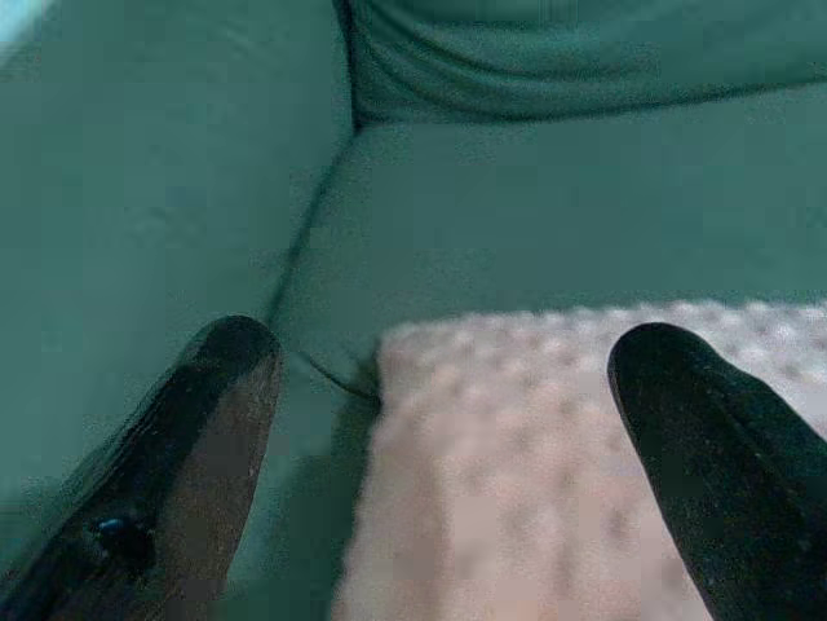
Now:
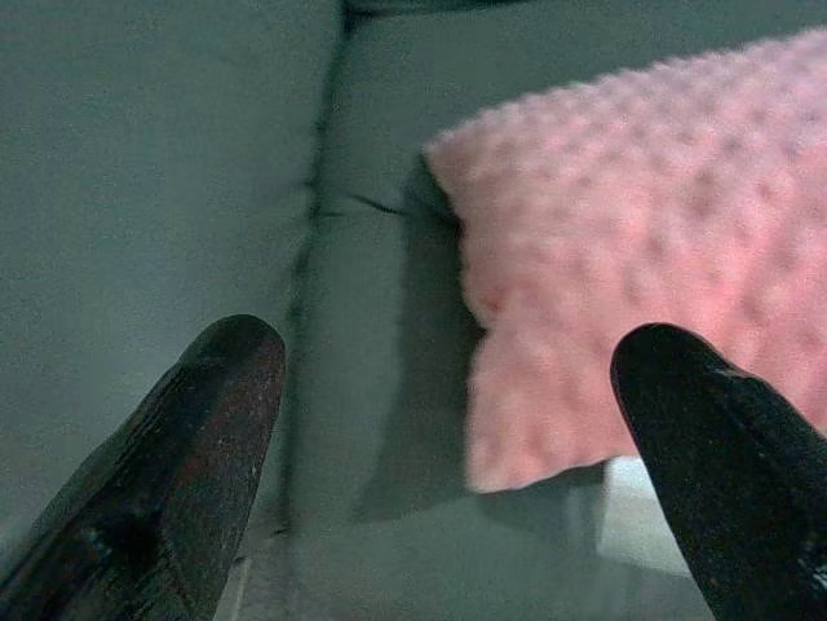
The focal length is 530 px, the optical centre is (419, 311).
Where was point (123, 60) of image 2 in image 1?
[27, 220]
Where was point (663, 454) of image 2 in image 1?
on the gripper
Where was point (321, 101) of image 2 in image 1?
[290, 228]
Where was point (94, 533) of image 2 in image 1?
on the gripper
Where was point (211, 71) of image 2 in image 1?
[130, 227]
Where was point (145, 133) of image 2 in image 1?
[26, 310]
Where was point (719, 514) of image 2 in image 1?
on the gripper
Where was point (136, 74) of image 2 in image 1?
[36, 237]
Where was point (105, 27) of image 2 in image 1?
[19, 181]
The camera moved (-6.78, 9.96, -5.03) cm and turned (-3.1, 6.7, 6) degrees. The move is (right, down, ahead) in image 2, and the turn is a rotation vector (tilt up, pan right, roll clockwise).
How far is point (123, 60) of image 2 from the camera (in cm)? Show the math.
In image 1: (27, 220)
Lens distortion: small
With the camera's turn undone = (27, 220) rotated by (3.1, -6.7, -6) degrees = (-93, 229)
Parallax in x = -93 - 123 = -216 px
Pixels from centre = -93 - 419 = -512 px
Depth = (focal length * move right - pixels from centre * move ahead) / parallax = (530 * (-6.78) - (-512) * (-5.03)) / (-216) = (-3593.4 - 2575.36) / (-216) = -6168.76 / (-216) = 28.6 cm
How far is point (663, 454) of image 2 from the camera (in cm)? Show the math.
In image 1: it moves with the camera, so can't triangulate
Depth ≈ 8.8 cm
